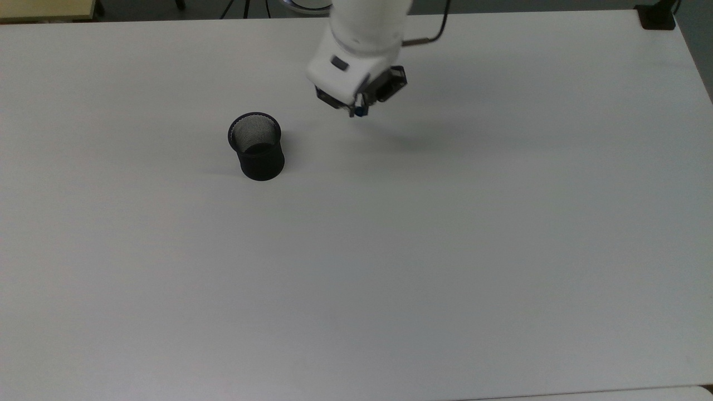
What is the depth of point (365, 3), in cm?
47.4
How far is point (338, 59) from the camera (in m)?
0.561
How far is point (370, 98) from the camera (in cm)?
71.3
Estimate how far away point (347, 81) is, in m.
0.560
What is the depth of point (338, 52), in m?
0.561
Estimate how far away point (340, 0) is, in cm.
49.2
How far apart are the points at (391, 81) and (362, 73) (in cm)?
15.2
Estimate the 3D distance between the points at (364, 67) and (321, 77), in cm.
5.0
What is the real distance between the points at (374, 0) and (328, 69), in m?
0.113
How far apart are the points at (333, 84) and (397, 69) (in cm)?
17.1
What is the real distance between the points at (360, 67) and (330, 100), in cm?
15.4
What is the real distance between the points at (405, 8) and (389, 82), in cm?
20.7
